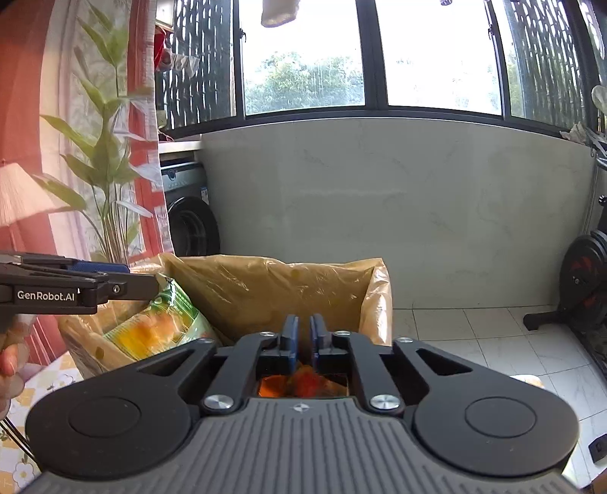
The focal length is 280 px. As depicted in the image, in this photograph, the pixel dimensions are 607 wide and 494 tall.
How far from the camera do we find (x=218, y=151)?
1391 mm

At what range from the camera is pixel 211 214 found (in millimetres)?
1368

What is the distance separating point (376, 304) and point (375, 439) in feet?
0.540

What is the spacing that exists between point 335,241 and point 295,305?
1122 mm

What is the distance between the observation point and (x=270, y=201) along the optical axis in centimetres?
141.2

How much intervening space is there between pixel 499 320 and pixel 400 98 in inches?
50.37

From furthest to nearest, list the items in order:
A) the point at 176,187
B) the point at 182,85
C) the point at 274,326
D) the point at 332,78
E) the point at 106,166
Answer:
the point at 182,85 → the point at 332,78 → the point at 176,187 → the point at 106,166 → the point at 274,326

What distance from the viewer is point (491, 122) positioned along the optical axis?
43.38 inches

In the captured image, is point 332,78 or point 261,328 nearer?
point 261,328

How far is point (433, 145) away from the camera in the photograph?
3.756ft

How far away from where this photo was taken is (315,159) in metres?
1.293

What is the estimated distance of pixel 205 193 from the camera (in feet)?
4.623

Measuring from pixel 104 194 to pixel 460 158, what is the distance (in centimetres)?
139.5

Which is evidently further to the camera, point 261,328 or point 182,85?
point 182,85

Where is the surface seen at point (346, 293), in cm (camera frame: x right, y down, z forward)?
(4.7, 4.3, 28.5)

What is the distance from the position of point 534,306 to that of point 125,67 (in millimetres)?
2169

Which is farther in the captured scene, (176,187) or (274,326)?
(176,187)

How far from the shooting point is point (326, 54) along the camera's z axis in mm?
1230

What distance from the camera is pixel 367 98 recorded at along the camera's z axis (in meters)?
1.272

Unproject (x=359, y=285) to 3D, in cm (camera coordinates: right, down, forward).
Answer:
(5.8, 3.5, 28.1)

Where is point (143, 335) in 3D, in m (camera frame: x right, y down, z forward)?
(-0.158, 0.085, 0.245)

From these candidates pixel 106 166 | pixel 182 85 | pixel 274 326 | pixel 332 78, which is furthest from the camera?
pixel 182 85

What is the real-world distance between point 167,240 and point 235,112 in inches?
38.16
